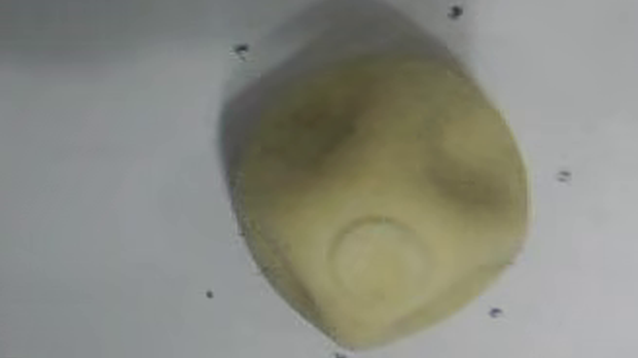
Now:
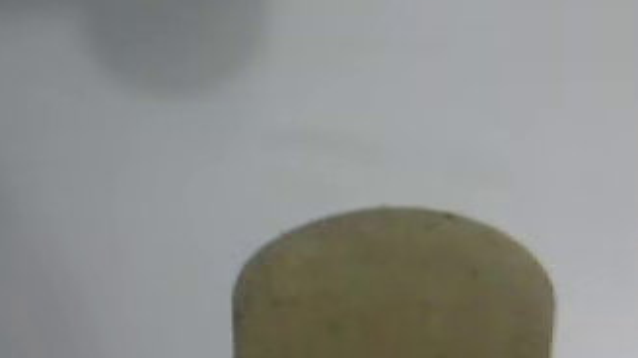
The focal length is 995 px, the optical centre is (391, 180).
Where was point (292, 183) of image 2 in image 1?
out of view
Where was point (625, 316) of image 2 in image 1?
out of view
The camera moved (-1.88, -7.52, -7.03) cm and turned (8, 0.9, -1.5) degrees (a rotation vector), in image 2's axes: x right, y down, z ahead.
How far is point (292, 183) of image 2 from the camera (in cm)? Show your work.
In image 1: out of view, so can't triangulate
Depth by eye ≈ 28.9 cm
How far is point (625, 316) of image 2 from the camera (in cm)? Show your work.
In image 1: out of view, so can't triangulate
Depth by eye ≈ 29.7 cm
